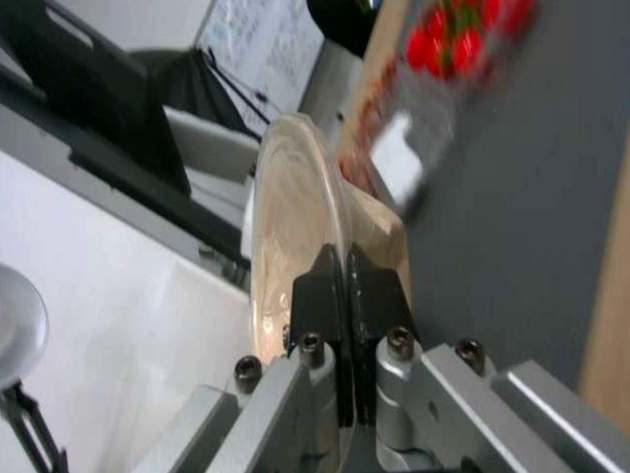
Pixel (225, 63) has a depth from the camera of 100.6 inches.
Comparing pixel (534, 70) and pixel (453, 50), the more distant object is pixel (453, 50).
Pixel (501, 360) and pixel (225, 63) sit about 107.5 inches from each other.
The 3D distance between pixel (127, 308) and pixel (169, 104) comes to 29.4 inches.
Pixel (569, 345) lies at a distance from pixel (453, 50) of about 7.8 inches.
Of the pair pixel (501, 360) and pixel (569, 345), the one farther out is pixel (501, 360).
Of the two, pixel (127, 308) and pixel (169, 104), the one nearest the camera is pixel (127, 308).
